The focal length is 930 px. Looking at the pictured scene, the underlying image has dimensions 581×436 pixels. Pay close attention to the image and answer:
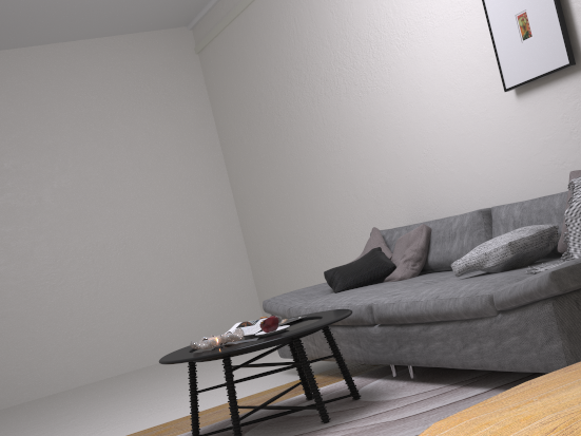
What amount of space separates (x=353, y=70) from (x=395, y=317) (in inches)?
108

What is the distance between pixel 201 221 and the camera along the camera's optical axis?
9.44m

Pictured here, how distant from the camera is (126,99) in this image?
9.29 meters

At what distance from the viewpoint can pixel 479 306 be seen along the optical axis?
3812mm

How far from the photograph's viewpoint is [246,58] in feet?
27.9

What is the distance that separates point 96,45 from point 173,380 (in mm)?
3614

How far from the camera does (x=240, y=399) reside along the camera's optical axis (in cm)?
550

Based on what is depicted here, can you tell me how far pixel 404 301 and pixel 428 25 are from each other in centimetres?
210

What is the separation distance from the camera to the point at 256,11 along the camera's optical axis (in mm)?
8074

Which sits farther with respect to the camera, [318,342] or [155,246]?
[155,246]

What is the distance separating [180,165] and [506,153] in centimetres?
472

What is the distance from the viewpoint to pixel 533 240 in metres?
4.29

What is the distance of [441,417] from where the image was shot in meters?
3.67

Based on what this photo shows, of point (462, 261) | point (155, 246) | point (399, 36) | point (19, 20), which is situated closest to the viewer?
point (462, 261)

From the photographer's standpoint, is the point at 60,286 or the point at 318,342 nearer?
the point at 318,342

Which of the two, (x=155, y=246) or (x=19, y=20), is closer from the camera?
(x=19, y=20)

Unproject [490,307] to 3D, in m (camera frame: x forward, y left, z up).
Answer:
(3.75, -0.81, -0.36)

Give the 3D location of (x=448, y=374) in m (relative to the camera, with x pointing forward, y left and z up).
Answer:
(4.54, -0.78, -0.77)

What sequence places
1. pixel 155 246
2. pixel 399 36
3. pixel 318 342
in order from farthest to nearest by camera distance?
pixel 155 246 → pixel 399 36 → pixel 318 342

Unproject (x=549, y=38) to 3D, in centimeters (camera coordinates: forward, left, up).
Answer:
(469, -132, 91)

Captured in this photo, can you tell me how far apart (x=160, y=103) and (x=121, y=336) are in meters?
2.32

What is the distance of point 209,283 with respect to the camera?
30.8ft

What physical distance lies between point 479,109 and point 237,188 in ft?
14.1
